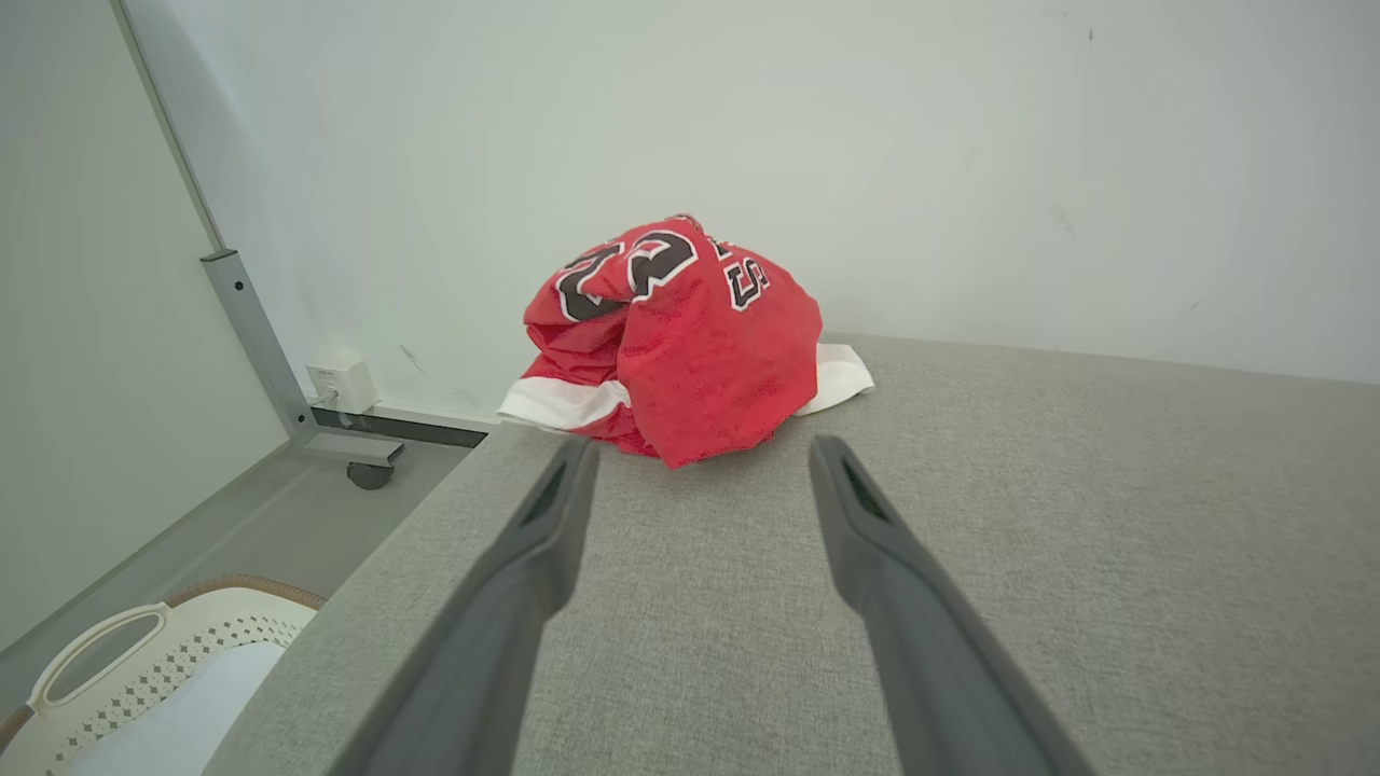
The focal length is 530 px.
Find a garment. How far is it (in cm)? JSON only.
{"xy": [673, 321], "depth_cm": 25.3}
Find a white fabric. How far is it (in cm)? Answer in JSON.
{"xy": [165, 745], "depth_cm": 47.2}
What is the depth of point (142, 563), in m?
0.636
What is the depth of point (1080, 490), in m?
0.272
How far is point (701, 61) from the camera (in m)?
0.567
